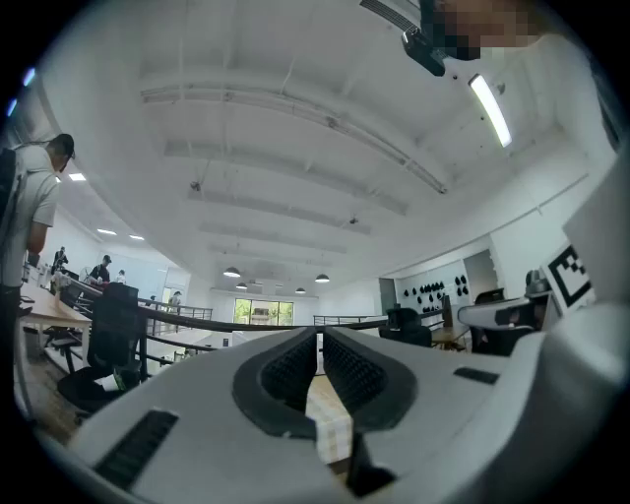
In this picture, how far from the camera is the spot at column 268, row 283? Roughly 687.5 cm from the viewpoint.
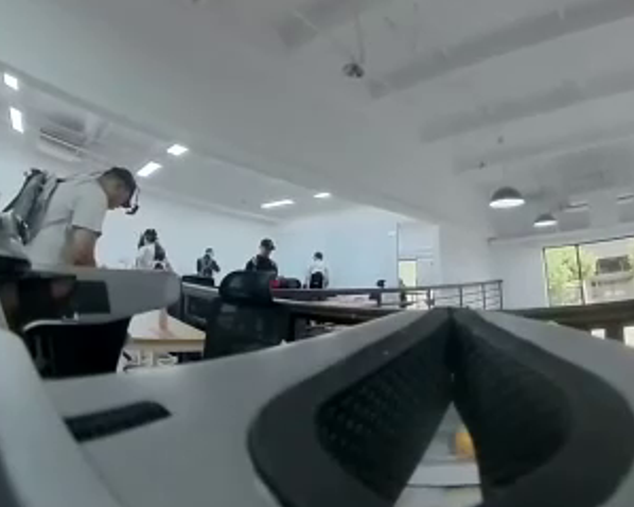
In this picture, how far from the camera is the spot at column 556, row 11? Roughly 191.8 cm from the viewpoint.
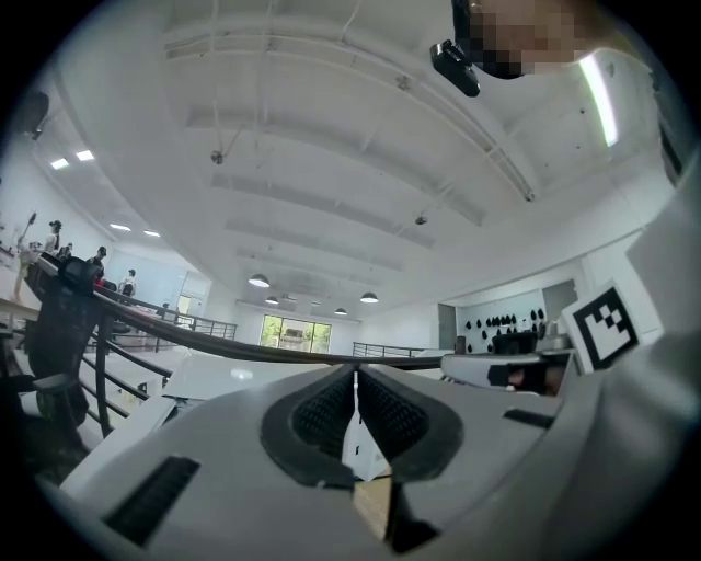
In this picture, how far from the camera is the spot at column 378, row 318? Roughly 677.2 cm from the viewpoint.
